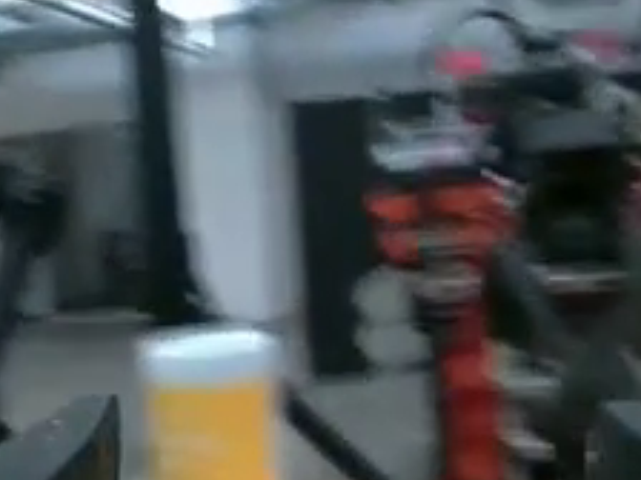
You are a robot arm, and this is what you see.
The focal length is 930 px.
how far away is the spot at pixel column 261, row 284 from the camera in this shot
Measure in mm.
5400 millimetres
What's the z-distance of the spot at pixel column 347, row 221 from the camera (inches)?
172.4 inches
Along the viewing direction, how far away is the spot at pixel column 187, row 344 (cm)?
73.5 centimetres
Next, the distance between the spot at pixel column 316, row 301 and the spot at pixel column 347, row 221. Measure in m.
0.412 metres
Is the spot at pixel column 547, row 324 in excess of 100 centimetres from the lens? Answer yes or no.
No
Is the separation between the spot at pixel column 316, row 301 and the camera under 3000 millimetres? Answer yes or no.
No
